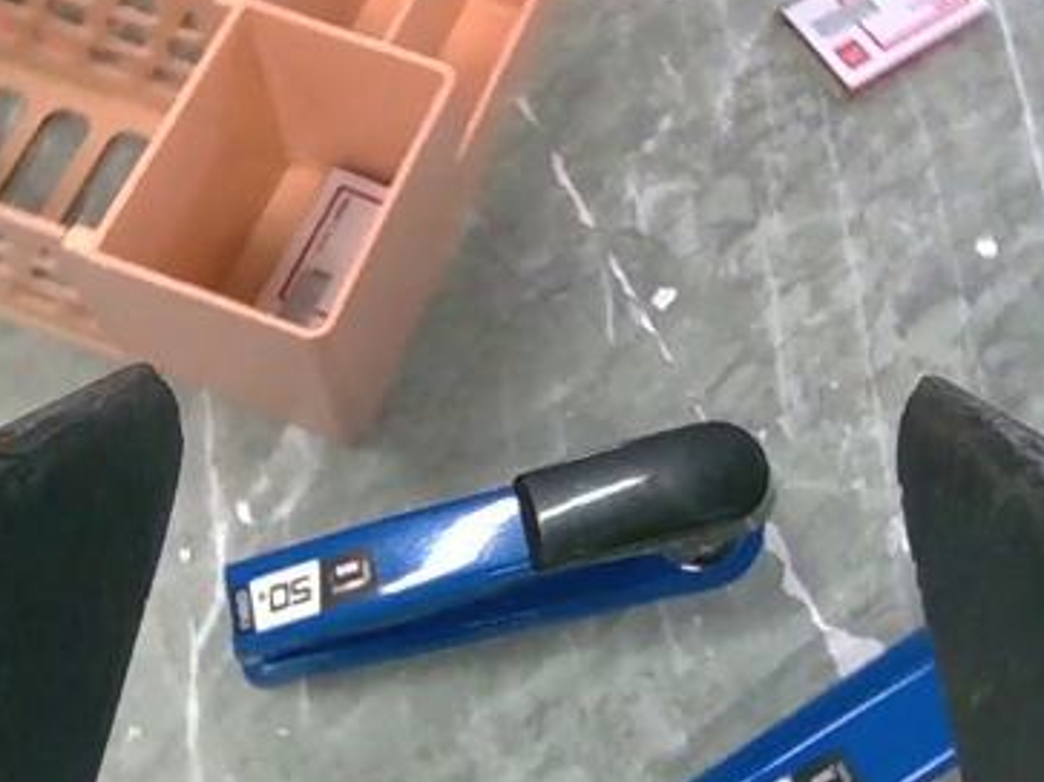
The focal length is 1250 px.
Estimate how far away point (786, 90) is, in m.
0.441
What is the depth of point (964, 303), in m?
0.409
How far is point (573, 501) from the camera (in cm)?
31.0
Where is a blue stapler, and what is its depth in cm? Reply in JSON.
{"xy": [619, 530], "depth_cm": 30.7}
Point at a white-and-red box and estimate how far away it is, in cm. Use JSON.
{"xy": [890, 7], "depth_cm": 44.7}
